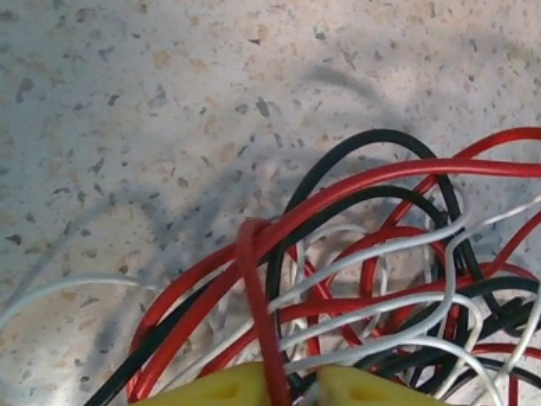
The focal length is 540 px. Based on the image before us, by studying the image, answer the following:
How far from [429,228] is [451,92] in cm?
4.4

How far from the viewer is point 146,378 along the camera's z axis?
0.12 meters

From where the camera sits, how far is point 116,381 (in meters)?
0.11

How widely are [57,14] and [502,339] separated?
168 millimetres

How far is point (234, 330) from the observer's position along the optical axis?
134 mm

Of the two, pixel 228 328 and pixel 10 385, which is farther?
pixel 228 328

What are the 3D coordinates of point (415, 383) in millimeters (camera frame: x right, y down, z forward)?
(43, 53, 159)

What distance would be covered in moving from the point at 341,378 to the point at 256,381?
0.042 feet

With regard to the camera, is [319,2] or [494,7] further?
[494,7]

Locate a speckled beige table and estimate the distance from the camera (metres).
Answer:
[50,28], 0.107 metres

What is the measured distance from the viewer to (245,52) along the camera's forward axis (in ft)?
0.43

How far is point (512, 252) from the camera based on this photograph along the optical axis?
199 millimetres

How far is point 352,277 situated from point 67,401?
81 mm

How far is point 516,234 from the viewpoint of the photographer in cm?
18.5

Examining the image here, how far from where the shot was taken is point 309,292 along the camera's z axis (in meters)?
0.14

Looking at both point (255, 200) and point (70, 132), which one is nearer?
point (70, 132)

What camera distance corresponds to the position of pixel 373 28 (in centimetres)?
15.1

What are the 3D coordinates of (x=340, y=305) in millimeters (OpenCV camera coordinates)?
(18, 26, 137)
